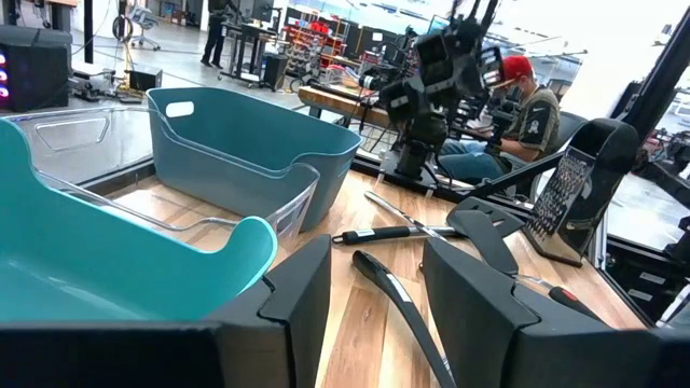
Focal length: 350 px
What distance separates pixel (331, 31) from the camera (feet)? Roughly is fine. The estimated depth of pixel (331, 31) from the camera is 13 ft.
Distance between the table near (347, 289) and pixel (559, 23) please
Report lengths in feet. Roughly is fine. Going straight from the table near (347, 289) to pixel (559, 23) covers 14 ft.
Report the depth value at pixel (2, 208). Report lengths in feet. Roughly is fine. In camera coordinates, pixel (2, 208) has a depth of 1 ft.
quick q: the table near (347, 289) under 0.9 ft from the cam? no
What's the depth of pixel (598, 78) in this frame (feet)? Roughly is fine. The range from the camera to pixel (598, 78) is 12 ft.
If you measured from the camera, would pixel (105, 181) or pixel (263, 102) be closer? Of pixel (105, 181) and pixel (263, 102), the shallower in depth is pixel (105, 181).
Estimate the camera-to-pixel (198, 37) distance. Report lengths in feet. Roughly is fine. Measured from the camera, pixel (198, 37) is 16 ft away.
